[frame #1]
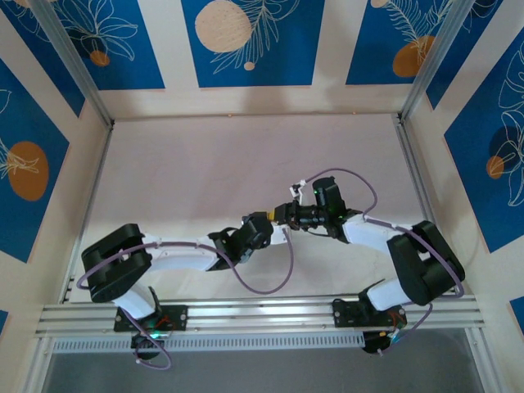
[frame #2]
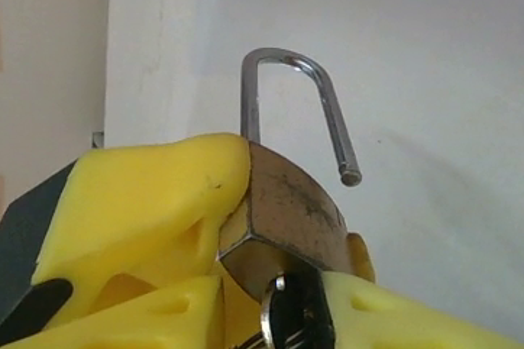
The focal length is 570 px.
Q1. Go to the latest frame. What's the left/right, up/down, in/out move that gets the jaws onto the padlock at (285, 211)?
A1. right 0.3 cm, up 1.2 cm and forward 0.8 cm

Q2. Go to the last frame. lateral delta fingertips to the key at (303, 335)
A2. right 0.5 cm

